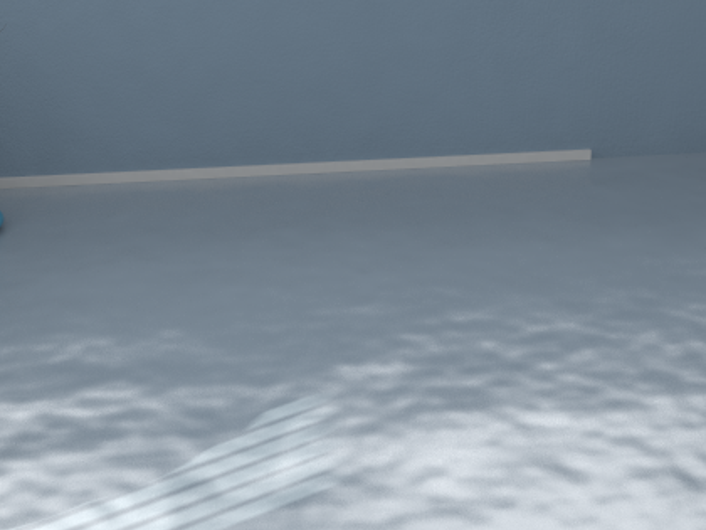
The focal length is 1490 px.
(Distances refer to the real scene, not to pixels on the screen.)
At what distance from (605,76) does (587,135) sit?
0.31 m

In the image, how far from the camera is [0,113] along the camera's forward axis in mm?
6950

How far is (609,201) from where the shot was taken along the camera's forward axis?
6.91 metres

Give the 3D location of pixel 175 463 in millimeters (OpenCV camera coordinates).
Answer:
(-586, 655, 5033)

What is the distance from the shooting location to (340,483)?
16.1 ft

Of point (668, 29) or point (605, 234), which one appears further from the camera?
point (668, 29)

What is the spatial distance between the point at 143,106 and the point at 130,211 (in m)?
0.52

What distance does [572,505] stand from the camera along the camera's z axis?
479 cm

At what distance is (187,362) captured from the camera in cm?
563

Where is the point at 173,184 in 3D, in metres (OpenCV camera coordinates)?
(-0.85, -0.39, 7.13)

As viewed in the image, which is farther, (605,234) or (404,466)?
(605,234)

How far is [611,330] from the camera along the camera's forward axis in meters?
5.80

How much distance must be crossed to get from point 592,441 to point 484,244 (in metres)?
1.57

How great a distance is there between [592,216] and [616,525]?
2333 mm

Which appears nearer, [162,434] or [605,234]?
[162,434]

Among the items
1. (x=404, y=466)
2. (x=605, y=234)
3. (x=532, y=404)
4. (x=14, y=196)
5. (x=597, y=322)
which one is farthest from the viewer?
(x=14, y=196)

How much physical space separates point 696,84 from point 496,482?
310 cm

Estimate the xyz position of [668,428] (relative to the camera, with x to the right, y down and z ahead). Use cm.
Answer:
(110, 57, 518)

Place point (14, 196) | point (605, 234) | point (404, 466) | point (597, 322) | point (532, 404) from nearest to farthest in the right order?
point (404, 466) < point (532, 404) < point (597, 322) < point (605, 234) < point (14, 196)

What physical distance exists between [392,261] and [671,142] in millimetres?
1854

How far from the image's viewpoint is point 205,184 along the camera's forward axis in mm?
7127

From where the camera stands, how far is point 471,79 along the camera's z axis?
7.12 meters

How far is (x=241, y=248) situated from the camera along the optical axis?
21.3 ft
